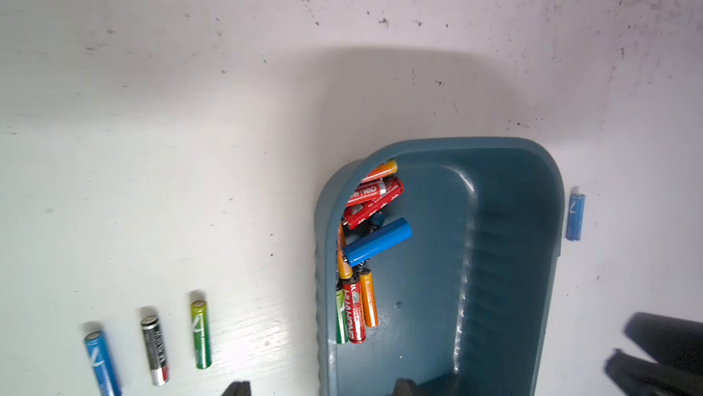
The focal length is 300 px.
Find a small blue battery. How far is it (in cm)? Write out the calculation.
Position in the image: (392, 234)
Endpoints: (346, 258), (409, 225)
Span in pixels = sqrt((409 - 346)**2 + (258 - 225)**2) = 71 px
Actual span ~ 5.1 cm
Distance from the camera = focal length * actual span / span in pixels = 300 * 5.1 / 71 = 21.5 cm
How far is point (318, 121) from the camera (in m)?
0.195
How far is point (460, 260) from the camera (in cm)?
25.5
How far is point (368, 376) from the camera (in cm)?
25.0
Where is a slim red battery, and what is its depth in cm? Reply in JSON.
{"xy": [351, 283], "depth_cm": 21.4}
